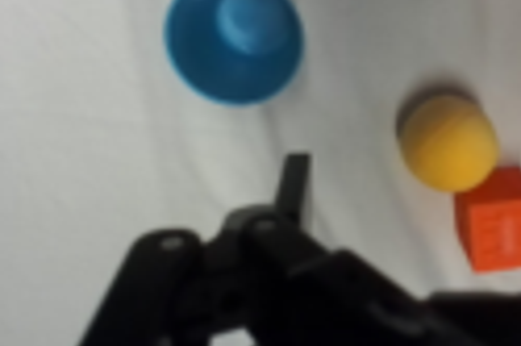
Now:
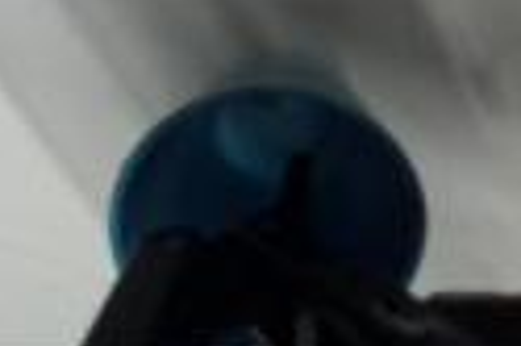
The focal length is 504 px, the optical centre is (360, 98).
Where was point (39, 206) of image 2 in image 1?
[108, 8]
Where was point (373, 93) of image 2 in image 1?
[312, 17]
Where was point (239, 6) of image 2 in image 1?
out of view
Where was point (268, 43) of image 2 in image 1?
out of view
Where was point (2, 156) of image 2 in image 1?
out of view
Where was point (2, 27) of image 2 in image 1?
out of view
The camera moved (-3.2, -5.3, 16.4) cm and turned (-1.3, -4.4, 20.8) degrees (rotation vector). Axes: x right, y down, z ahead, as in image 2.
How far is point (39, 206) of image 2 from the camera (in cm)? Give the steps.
Same point in image 1: (108, 8)
Lens distortion: small
Corrected for the turn = (108, 8) rotated by (1.3, 4.4, -20.8) degrees = (137, 85)
Parallax in y = 85 - 206 = -121 px
Pixels from centre = 85 - 98 = -13 px
Depth = (focal length * move down - pixels from centre * move ahead) / parallax = (504 * (-5.3) - (-13) * 16.4) / (-121) = (-2671.2 - (-213.2)) / (-121) = -2458 / (-121) = 20.3 cm
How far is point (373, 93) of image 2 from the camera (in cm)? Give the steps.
Same point in image 1: (312, 17)
Lens distortion: small
Corrected for the turn = (312, 17) rotated by (1.3, 4.4, -20.8) degrees = (322, 21)
Parallax in y = 21 - 93 = -72 px
Pixels from centre = 21 - 98 = -77 px
Depth = (focal length * move down - pixels from centre * move ahead) / parallax = (504 * (-5.3) - (-77) * 16.4) / (-72) = (-2671.2 - (-1262.8)) / (-72) = -1408.4 / (-72) = 19.6 cm
